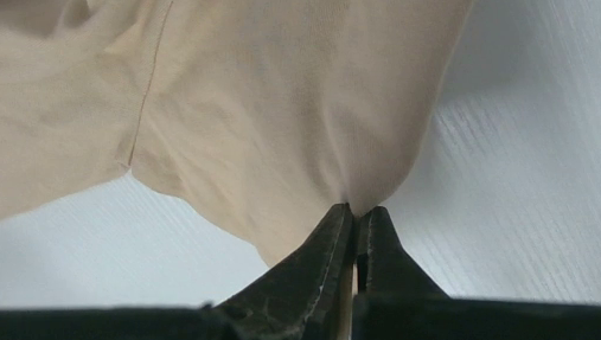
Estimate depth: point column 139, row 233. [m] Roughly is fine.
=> 0.28 meters
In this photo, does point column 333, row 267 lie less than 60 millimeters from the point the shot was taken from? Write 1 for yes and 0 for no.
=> 0
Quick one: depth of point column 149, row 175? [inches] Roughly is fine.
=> 9 inches
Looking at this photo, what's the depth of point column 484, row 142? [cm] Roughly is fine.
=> 16 centimeters
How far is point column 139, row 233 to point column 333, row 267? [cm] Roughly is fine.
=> 20 centimeters
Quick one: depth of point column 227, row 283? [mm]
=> 275 millimeters
